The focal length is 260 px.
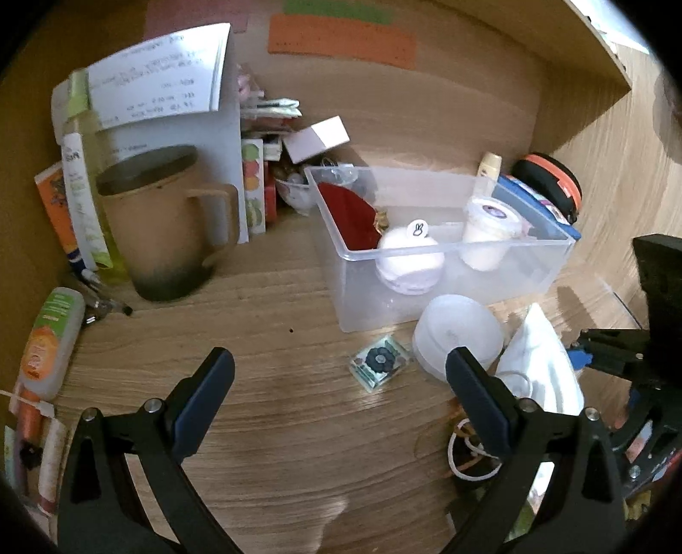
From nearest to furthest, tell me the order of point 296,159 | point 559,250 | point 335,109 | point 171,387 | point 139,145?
point 171,387
point 139,145
point 559,250
point 296,159
point 335,109

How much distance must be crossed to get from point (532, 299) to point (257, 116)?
339 mm

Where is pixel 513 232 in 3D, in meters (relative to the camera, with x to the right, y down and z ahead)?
(0.168, -0.043, 0.215)

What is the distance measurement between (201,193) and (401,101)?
12.52 inches

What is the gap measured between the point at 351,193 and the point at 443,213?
0.154 m

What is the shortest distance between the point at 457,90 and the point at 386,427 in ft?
1.517

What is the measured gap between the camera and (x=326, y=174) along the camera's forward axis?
0.262 m

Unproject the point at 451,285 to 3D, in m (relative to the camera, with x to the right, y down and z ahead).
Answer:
(0.082, 0.007, 0.185)

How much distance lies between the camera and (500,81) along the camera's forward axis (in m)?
0.310

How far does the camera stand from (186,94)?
12.6 cm

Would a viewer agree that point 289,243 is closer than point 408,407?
No

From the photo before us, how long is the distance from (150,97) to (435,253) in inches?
9.24

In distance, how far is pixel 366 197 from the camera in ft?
0.955

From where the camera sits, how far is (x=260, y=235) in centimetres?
28.4

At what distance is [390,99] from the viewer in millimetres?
317

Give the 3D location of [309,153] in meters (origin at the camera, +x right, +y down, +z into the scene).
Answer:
(-0.036, -0.140, 0.274)

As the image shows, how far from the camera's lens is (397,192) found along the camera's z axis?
29.5 cm

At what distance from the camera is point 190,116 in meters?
0.168

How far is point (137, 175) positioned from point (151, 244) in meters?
0.052

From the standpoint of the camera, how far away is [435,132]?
36.5cm

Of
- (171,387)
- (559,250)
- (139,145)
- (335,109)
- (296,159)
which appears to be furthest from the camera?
(335,109)

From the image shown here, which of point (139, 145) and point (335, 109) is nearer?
point (139, 145)

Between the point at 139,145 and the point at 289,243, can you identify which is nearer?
the point at 139,145
